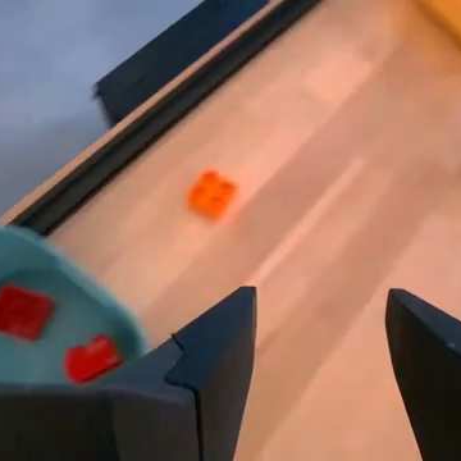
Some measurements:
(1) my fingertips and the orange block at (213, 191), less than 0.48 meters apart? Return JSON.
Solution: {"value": true}
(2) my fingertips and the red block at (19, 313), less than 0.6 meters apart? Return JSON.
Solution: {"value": true}
